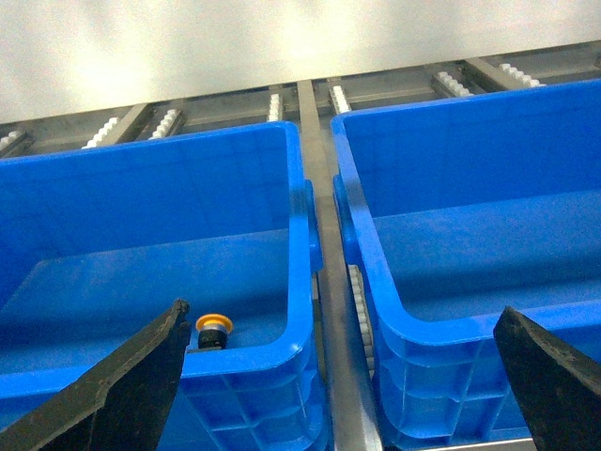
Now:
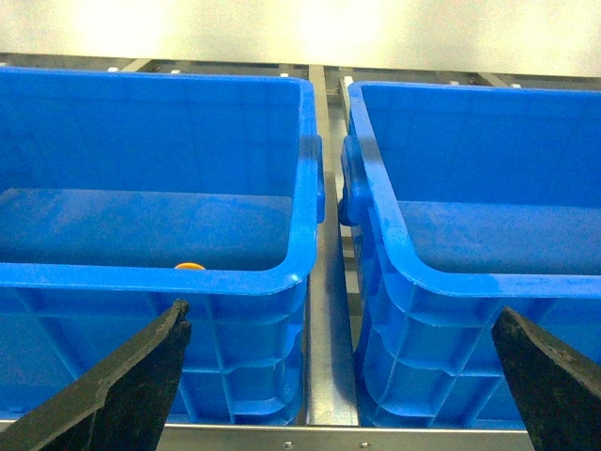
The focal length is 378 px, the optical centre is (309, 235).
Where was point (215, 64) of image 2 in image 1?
[207, 97]
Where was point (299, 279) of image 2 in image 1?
[299, 348]
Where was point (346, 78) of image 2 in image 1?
[335, 88]
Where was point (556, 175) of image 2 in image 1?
[550, 165]
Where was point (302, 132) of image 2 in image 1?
[292, 184]
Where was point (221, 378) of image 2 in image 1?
[250, 431]
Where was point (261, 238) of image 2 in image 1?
[273, 274]
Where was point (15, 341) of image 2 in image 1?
hidden
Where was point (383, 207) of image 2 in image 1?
[370, 257]
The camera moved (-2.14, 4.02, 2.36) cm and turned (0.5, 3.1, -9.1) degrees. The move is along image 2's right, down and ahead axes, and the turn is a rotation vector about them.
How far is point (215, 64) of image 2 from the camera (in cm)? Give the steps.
Same point in image 1: (207, 97)
Lens distortion: small
Corrected for the turn = (207, 97) rotated by (-0.5, -3.1, 9.1) degrees = (208, 83)
Shift in y = 83 - 64 = 19 px
Pixels from centre = 83 - 235 = -152 px
Depth = (focal length × move down - pixels from centre × move ahead) / shift = (378 × 4.02 - (-152) × 2.36) / 19 = (1519.56 - (-358.72)) / 19 = 1878.28 / 19 = 98.9 cm
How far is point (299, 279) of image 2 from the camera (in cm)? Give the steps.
Same point in image 1: (299, 348)
Lens distortion: small
Corrected for the turn = (299, 348) rotated by (-0.5, -3.1, 9.1) degrees = (260, 347)
Shift in y = 347 - 279 = 68 px
Pixels from centre = 347 - 235 = 112 px
Depth = (focal length × move down - pixels from centre × move ahead) / shift = (378 × 4.02 - 112 × 2.36) / 68 = (1519.56 - 264.32) / 68 = 1255.24 / 68 = 18.5 cm
